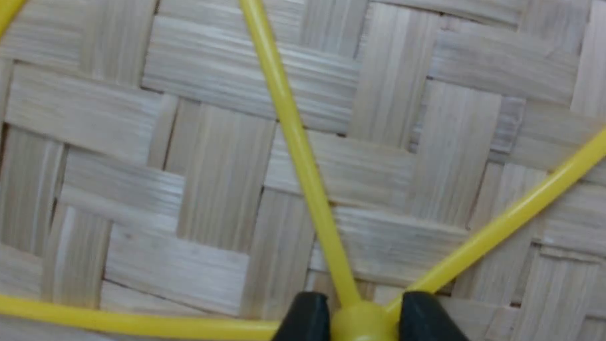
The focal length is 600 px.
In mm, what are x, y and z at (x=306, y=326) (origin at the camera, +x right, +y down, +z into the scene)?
(1, 26, 99)

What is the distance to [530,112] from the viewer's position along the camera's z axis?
4.26 inches

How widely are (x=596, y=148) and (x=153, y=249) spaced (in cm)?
8.5

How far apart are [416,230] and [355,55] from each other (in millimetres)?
34

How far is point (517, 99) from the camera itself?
0.108 meters

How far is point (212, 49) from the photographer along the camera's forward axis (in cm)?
11.3

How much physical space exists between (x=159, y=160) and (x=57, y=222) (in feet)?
0.103

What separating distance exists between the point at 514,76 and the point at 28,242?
105mm

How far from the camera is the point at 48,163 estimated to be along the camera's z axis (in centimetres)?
13.0

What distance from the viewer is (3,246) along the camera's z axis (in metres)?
0.134

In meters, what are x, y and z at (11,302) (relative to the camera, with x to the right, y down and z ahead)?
(-0.062, 0.028, 0.134)

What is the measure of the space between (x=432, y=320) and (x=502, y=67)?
47mm

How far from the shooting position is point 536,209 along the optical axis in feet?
0.356

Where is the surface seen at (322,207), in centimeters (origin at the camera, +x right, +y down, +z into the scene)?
(0.4, 0.7, 11.0)

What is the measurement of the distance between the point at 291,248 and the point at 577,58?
0.207 ft

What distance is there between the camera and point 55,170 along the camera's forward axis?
13.0 cm

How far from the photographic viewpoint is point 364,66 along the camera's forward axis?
10.9 centimetres

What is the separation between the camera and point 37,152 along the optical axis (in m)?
0.130
